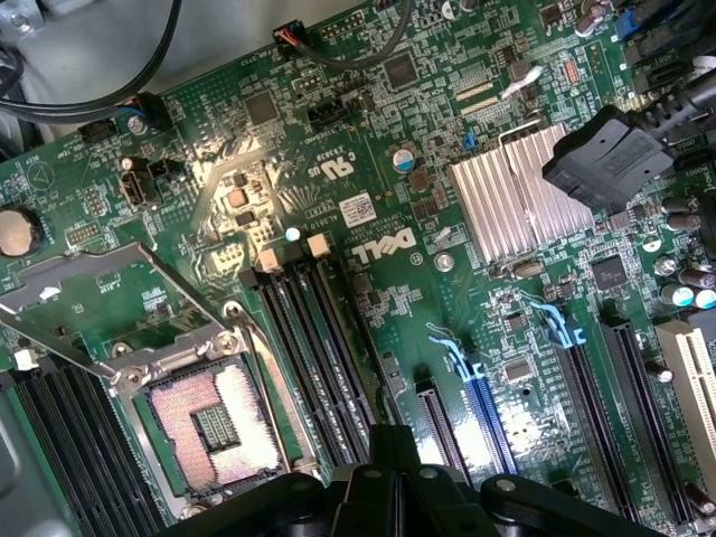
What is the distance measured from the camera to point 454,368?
0.177 metres

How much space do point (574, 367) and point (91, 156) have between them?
0.225 meters

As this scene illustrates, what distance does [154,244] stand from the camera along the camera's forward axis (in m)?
0.193

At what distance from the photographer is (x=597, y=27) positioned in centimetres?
16.7

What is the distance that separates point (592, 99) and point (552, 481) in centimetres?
16.3

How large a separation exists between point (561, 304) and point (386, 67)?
4.77 inches

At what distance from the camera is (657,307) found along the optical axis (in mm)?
181

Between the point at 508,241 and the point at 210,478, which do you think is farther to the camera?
the point at 210,478

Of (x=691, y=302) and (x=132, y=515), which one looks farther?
(x=132, y=515)

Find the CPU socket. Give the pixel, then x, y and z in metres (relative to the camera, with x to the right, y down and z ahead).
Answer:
(213, 426), at (-0.066, 0.070, 0.200)

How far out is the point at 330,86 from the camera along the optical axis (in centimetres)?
17.9

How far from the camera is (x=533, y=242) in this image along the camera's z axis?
172 mm

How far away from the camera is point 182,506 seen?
20.7 cm

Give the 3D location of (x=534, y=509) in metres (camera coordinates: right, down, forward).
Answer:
(0.038, 0.050, 0.093)

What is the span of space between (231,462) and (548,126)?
0.656 ft

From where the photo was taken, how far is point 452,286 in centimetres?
18.6

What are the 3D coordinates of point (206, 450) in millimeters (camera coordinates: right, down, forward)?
(-70, 82, 202)
